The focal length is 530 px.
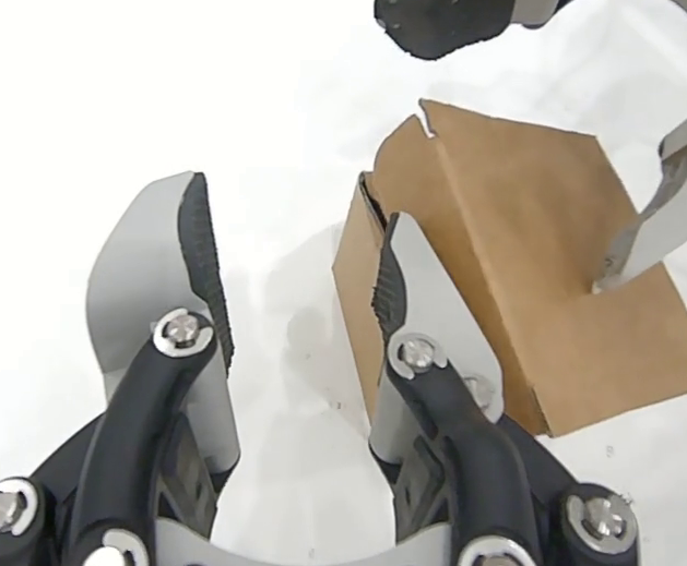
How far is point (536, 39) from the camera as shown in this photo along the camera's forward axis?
28.8cm

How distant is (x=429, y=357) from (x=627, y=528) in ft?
0.12

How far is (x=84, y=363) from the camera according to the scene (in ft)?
0.68

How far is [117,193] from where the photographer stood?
23.0 centimetres

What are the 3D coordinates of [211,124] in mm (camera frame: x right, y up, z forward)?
(-65, 78, 247)

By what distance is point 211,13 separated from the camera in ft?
0.88

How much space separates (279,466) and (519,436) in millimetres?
134

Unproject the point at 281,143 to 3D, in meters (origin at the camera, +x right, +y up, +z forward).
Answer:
(-0.030, 0.068, 0.249)

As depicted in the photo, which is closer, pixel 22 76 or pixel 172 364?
pixel 172 364

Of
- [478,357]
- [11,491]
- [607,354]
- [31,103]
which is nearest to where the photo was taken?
[11,491]

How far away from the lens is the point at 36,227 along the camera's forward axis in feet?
0.72

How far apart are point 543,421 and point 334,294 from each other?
5.20 inches

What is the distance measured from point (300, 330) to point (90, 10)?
21.1cm

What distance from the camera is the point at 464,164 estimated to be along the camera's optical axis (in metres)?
0.12

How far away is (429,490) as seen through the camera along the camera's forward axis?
84 mm

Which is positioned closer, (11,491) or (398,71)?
(11,491)

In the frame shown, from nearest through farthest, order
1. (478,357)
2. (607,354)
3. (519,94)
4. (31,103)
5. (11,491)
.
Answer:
(11,491)
(478,357)
(607,354)
(31,103)
(519,94)

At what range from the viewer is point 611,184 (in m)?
0.15

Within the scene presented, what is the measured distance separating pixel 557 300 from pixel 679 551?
16.1cm

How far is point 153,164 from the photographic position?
0.779ft

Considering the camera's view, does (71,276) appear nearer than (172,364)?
No

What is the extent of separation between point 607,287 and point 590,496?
2.38 inches

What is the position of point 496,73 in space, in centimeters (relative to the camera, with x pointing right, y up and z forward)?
(8.2, 11.2, 27.7)
